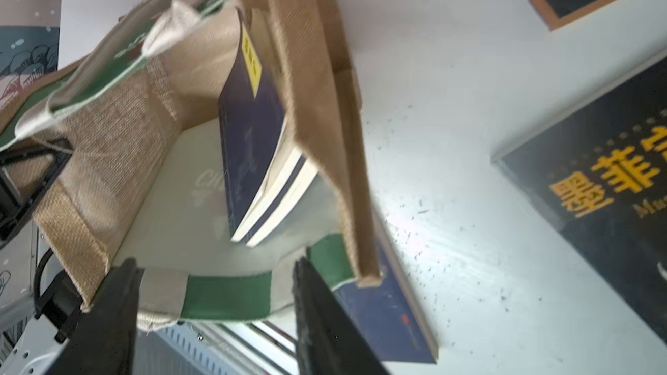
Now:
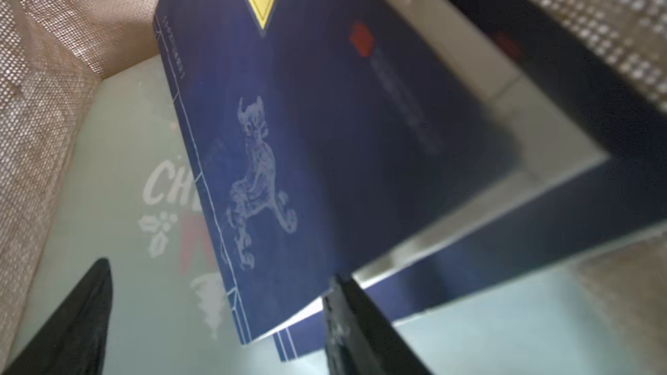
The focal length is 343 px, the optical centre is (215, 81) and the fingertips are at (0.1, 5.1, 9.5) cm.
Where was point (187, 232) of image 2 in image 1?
[213, 198]
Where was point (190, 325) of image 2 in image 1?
[207, 235]
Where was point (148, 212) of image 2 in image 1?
[196, 189]
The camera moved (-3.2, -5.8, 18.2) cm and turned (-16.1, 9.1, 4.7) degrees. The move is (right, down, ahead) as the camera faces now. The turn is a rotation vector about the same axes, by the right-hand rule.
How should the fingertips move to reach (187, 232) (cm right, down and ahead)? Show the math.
In image 1: (213, 198)
Lens distortion: small
With the camera's turn undone = (213, 198) rotated by (16.1, -9.1, -4.7) degrees = (165, 100)
Shift in y = 100 - 232 = -132 px
Pixels from centre = 100 - 81 = 19 px
Depth = (focal length · move down - pixels from centre · move ahead) / shift = (343 · (-5.8) - 19 · 18.2) / (-132) = (-1989.4 - 345.8) / (-132) = -2335.2 / (-132) = 17.7 cm
Right of the camera ≈ -1.4 cm
Down from the camera ≈ 7.2 cm
From the fingertips = (right, down, depth) - fingertips = (-1.4, 7.2, 17.7) - (0.1, 5.1, 9.5) = (-1.5, 2.1, 8.2) cm
Is that point where the fingertips would close? no
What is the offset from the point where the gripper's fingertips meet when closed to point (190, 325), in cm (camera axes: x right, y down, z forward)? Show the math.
In image 1: (207, 235)
Lens distortion: small
With the camera's turn undone = (207, 235) rotated by (16.1, -9.1, -4.7) degrees = (162, 133)
Shift in y = 133 - 325 = -192 px
Pixels from centre = 133 - 81 = 52 px
Depth = (focal length · move down - pixels from centre · move ahead) / shift = (343 · (-5.8) - 52 · 18.2) / (-192) = (-1989.4 - 946.4) / (-192) = -2935.8 / (-192) = 15.3 cm
Right of the camera ≈ -1.1 cm
Down from the camera ≈ 10.2 cm
From the fingertips = (right, down, depth) - fingertips = (-1.1, 10.2, 15.3) - (0.1, 5.1, 9.5) = (-1.2, 5.1, 5.8) cm
Is that point where the fingertips would close? no
